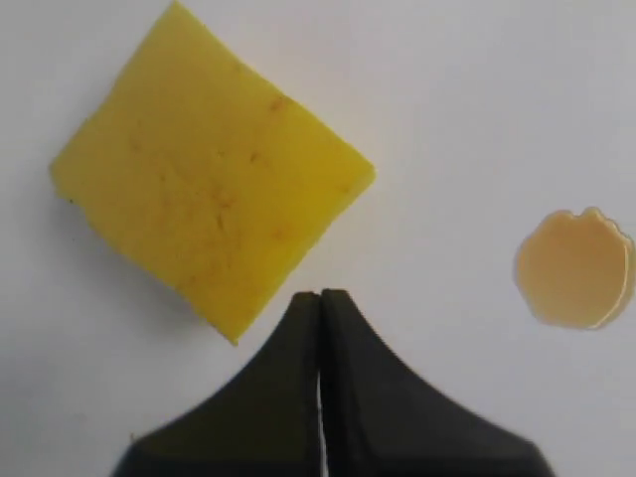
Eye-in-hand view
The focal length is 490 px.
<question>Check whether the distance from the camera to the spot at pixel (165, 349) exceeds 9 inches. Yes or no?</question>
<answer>Yes.</answer>
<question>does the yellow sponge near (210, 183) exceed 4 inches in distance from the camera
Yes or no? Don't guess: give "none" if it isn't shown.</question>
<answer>Yes.</answer>
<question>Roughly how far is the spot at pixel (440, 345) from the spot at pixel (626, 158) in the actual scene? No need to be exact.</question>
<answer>5 inches.</answer>
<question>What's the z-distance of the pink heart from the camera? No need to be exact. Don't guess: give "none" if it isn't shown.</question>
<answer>none</answer>
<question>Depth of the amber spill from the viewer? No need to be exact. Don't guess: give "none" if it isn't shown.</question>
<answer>9 inches.</answer>
